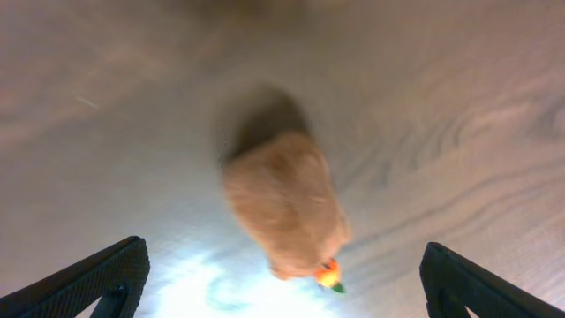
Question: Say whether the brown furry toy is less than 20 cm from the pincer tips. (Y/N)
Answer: Y

